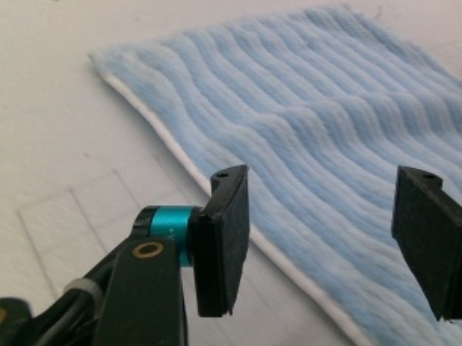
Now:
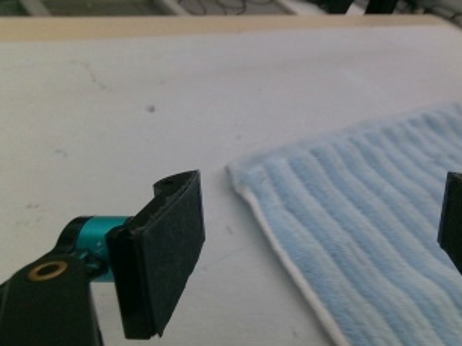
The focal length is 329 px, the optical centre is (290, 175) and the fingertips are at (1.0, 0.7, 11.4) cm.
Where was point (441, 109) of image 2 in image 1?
[326, 6]
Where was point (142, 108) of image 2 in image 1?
out of view
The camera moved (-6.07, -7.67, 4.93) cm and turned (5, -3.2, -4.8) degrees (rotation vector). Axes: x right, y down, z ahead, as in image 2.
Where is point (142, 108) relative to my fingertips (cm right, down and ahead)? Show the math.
In image 1: out of view, so can't triangulate
Estimated depth ≈ 20.9 cm
Right of the camera = (x − centre x) × depth ÷ focal length = (142 − 290) × 20.9 ÷ 329 = -9.4 cm
Down from the camera = (y − centre y) × depth ÷ focal length = (108 − 175) × 20.9 ÷ 329 = -4.3 cm
Offset = (right, down, depth) − fingertips = (-9.4, -4.3, 20.9) − (1.0, 0.7, 11.4) = (-10.4, -5.0, 9.5) cm
Between the fingers? no
